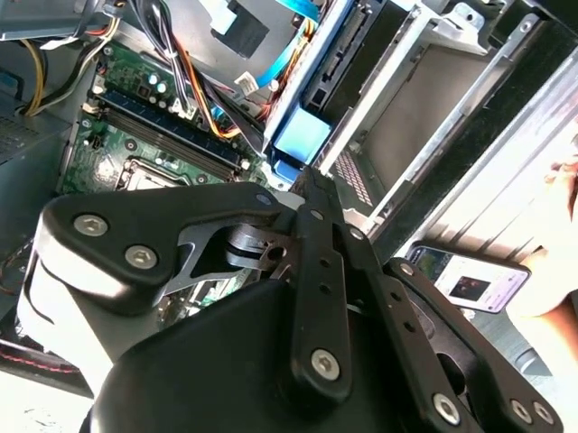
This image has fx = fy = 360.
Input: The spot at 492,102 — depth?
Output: Maybe 17.6 cm.
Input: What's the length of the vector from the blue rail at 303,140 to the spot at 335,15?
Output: About 6.5 cm, straight-line.
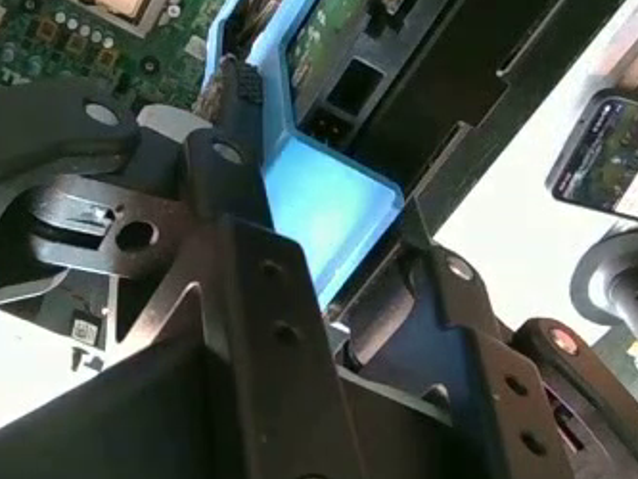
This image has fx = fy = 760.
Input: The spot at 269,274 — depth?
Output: Maybe 9.1 cm.
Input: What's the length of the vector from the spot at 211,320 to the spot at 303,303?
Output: About 1.1 cm, straight-line.
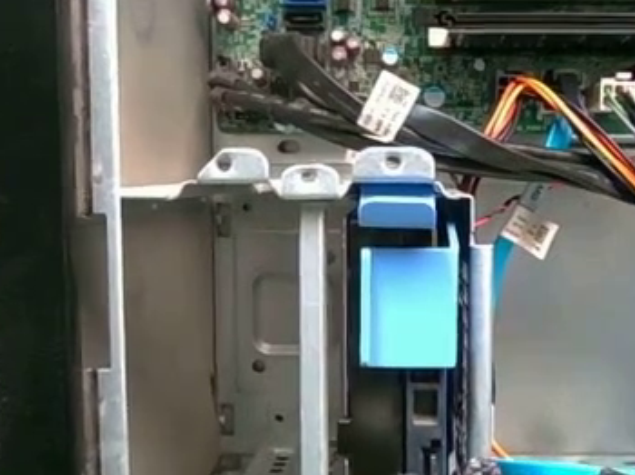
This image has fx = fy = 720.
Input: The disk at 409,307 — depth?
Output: Maybe 15.4 cm.
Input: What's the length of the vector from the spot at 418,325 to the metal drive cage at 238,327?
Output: About 17.4 cm, straight-line.
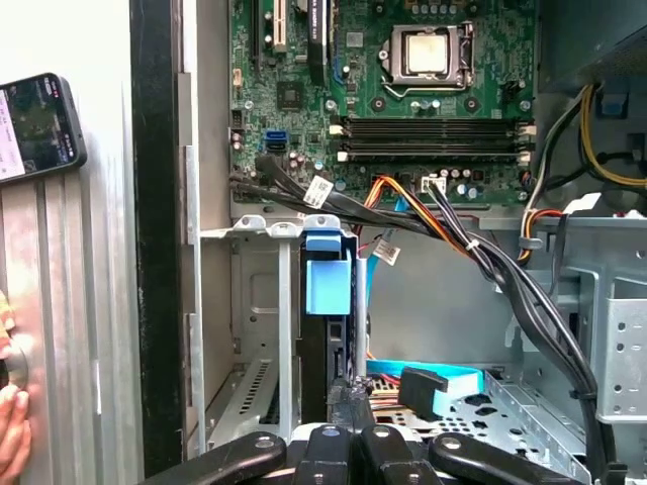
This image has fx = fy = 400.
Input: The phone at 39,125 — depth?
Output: Maybe 33.0 cm.
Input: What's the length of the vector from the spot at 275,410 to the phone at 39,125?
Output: About 30.1 cm, straight-line.
